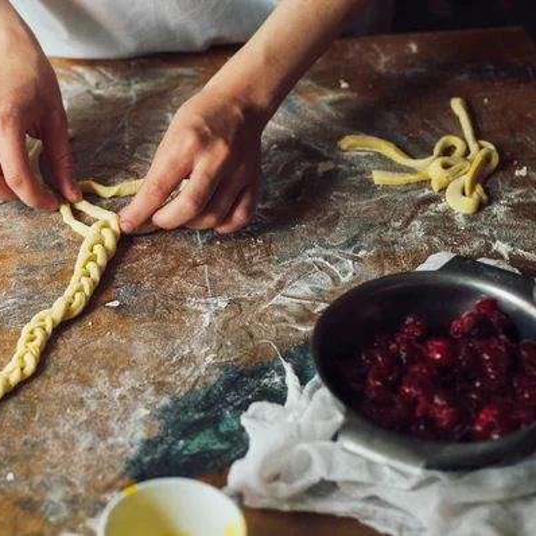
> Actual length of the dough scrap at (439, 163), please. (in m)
It measures roughly 0.131 m.
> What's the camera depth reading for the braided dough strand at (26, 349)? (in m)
0.916 m.
